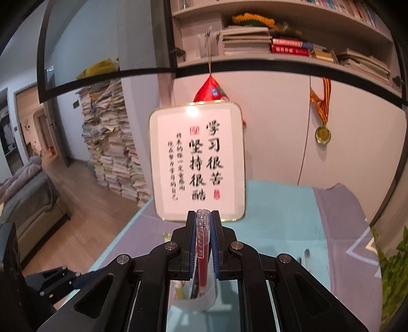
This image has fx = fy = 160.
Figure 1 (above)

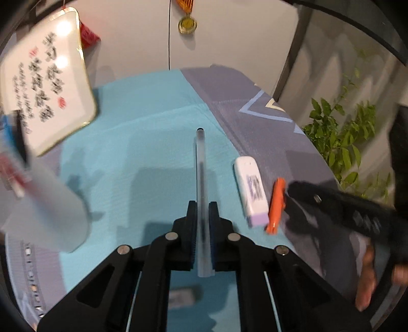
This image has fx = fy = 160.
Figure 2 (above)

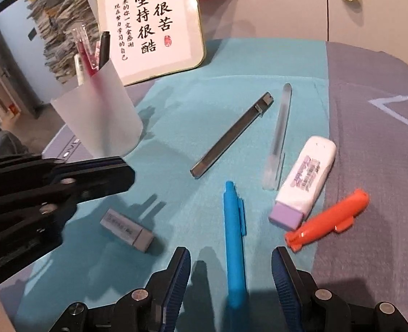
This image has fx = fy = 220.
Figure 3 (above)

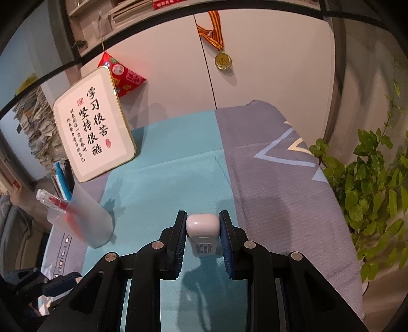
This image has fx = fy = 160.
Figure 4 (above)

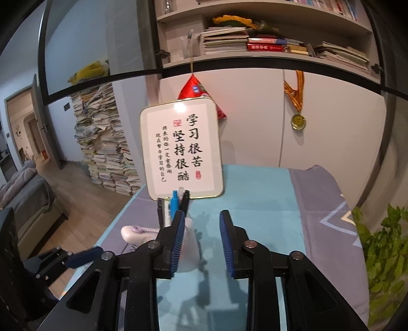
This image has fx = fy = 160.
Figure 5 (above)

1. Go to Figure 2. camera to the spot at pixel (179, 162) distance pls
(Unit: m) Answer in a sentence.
The range from the camera to the spot at pixel (179, 162) is 0.183 m.
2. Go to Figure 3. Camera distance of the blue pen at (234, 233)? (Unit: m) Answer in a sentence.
Looking through the camera, the blue pen at (234, 233) is about 0.136 m away.
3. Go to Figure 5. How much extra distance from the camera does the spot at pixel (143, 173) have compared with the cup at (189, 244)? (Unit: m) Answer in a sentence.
The front-to-back separation from the cup at (189, 244) back to the spot at pixel (143, 173) is 0.690 m.
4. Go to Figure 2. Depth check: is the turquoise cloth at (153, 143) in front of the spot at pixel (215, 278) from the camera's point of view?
no
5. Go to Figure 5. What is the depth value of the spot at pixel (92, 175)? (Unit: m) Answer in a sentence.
From the lens, the spot at pixel (92, 175) is about 1.404 m away.
